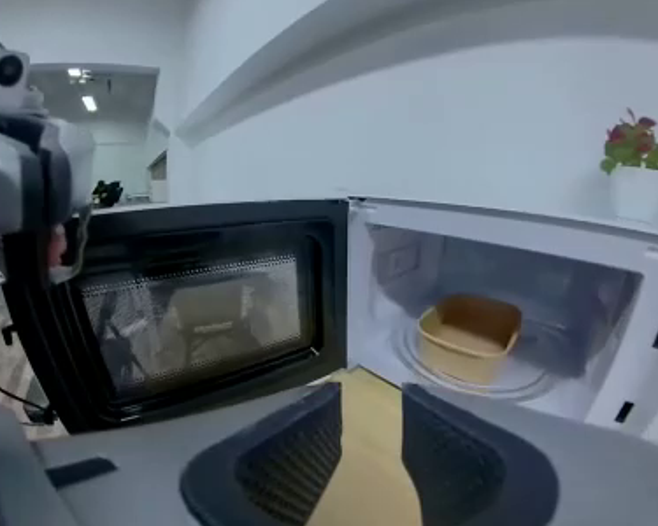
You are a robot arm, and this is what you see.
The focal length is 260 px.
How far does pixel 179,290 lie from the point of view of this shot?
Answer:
Around 9.7 inches.
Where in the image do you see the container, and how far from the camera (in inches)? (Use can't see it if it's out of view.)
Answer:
471,326, 14.5 inches
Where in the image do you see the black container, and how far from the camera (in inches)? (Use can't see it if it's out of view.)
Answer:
can't see it
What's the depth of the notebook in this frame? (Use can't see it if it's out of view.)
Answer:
can't see it
